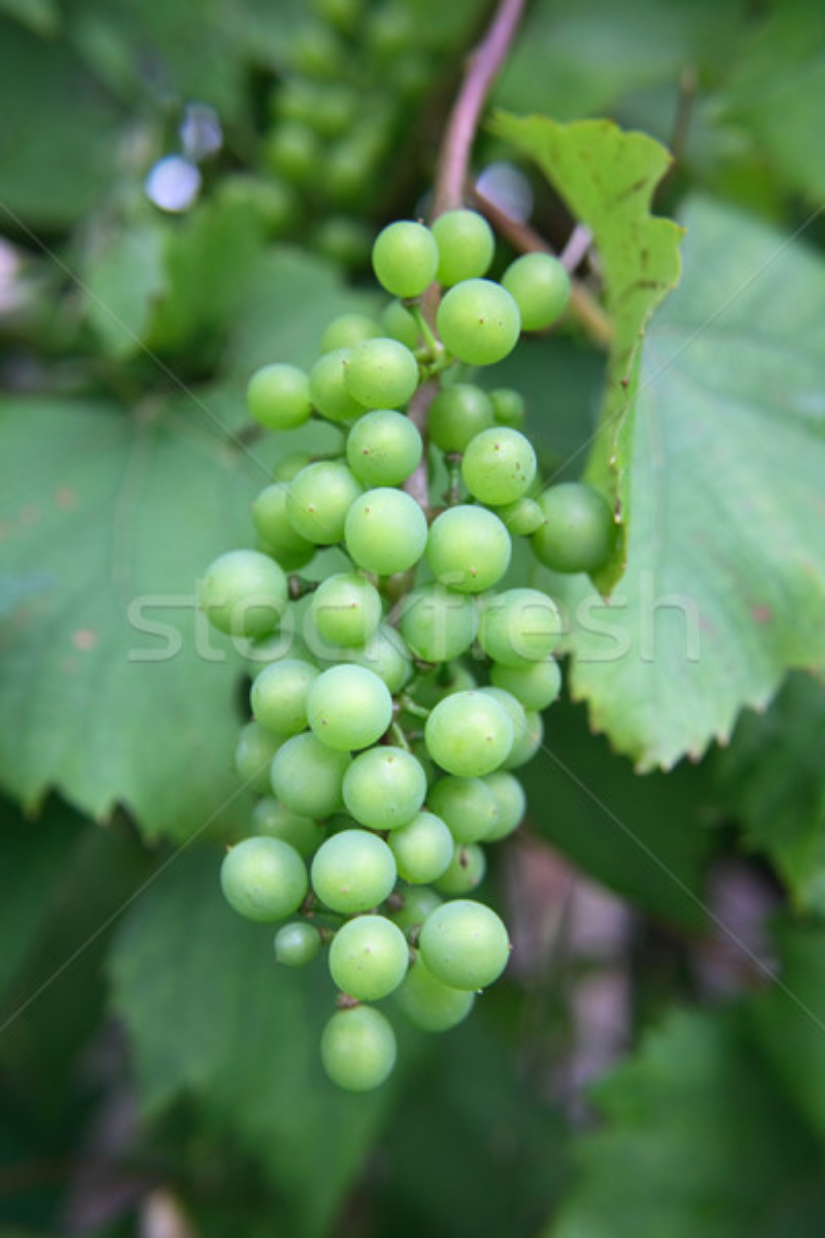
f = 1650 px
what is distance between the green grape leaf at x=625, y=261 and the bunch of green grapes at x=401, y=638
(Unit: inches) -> 3.0 inches
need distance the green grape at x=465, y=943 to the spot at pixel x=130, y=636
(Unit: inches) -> 5.0 inches
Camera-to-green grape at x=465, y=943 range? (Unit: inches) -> 8.4 inches
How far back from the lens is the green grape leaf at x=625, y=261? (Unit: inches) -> 10.5 inches
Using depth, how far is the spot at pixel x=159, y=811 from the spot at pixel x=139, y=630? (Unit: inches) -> 1.4 inches
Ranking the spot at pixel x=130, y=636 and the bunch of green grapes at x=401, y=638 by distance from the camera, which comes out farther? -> the spot at pixel x=130, y=636
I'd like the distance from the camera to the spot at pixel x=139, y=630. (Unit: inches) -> 12.5 inches
